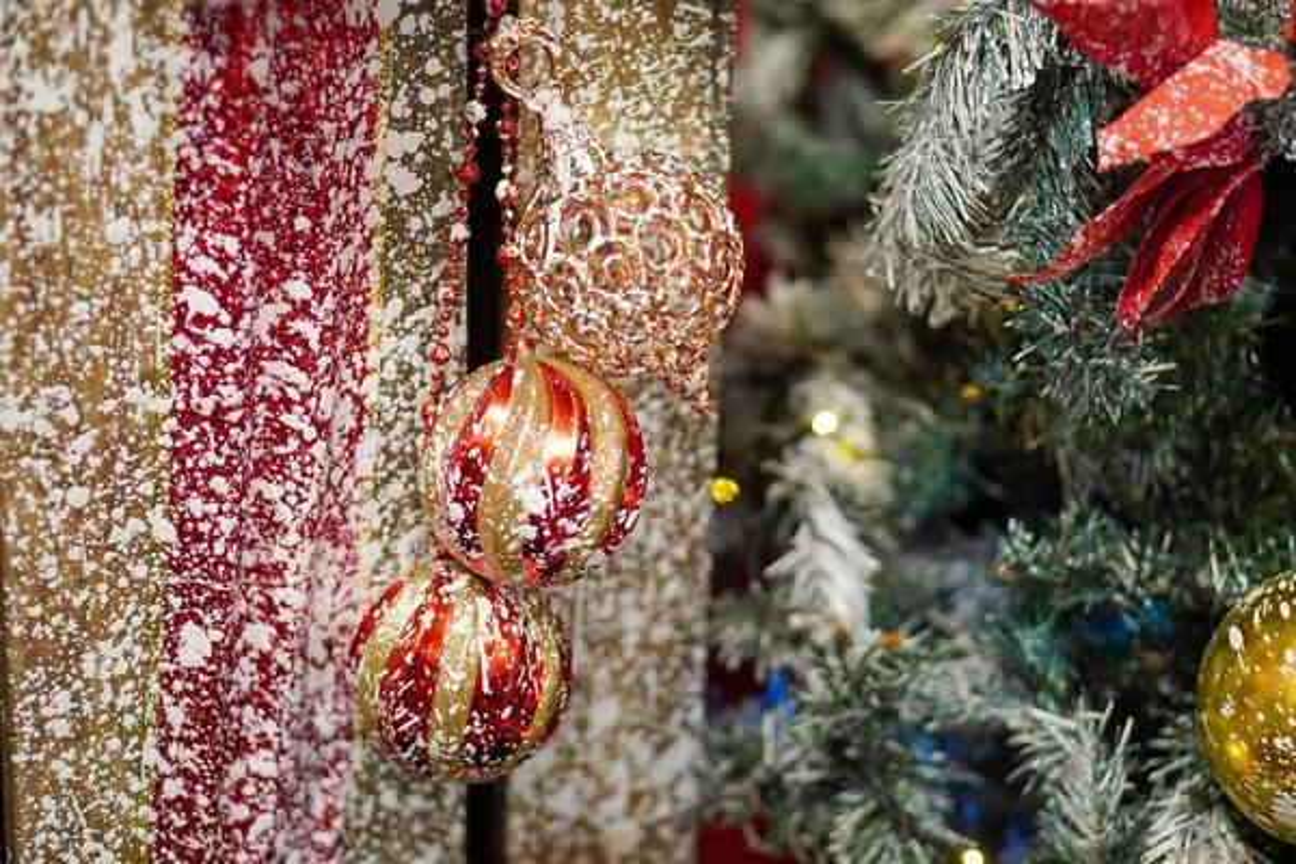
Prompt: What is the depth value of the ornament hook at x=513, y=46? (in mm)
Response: About 642 millimeters

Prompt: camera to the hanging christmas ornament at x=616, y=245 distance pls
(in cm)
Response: About 60.3 centimeters

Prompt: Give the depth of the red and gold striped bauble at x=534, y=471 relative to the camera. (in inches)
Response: About 23.8 inches

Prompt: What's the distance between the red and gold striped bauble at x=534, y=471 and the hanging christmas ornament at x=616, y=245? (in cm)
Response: About 8.2 centimeters

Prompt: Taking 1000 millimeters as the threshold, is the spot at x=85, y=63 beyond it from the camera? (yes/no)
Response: No

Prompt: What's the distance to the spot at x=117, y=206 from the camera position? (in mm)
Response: About 627 millimeters

